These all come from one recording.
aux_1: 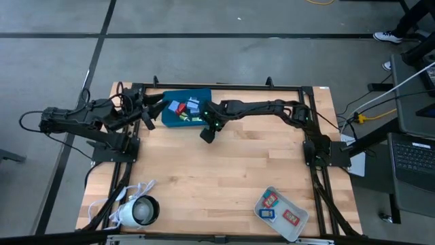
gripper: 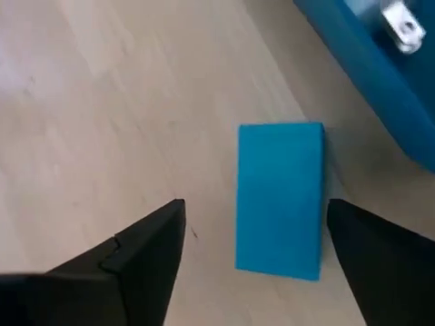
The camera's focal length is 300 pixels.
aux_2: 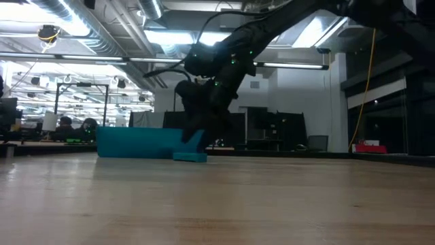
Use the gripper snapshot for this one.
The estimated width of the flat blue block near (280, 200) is 0.034 m.
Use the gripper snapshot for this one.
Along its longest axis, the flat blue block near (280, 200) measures 0.059 m.
